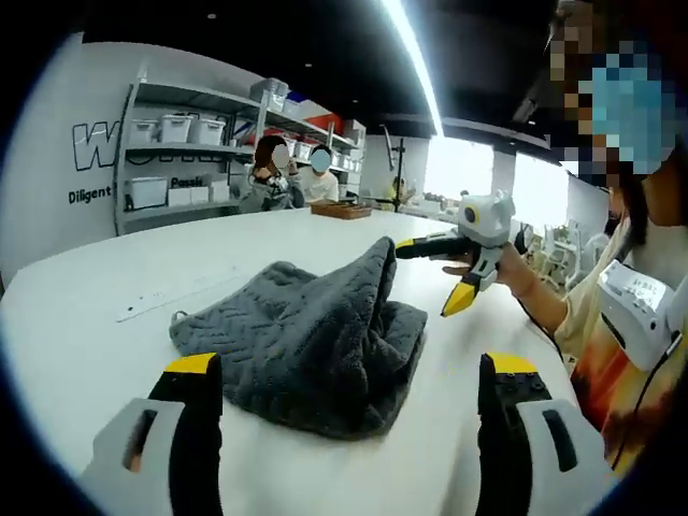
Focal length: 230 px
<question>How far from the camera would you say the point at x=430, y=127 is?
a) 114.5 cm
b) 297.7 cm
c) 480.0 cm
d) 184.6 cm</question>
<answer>c</answer>
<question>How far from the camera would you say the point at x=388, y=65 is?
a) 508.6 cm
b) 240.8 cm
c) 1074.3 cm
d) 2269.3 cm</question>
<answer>b</answer>
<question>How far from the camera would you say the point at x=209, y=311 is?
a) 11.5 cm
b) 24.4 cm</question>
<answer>b</answer>
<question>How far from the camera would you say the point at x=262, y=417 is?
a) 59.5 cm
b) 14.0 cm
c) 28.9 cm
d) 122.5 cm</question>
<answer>b</answer>
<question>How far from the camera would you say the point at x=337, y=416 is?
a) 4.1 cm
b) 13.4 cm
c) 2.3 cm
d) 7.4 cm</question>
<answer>b</answer>
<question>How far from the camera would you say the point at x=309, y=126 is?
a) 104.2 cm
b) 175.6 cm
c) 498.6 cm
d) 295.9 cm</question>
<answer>d</answer>
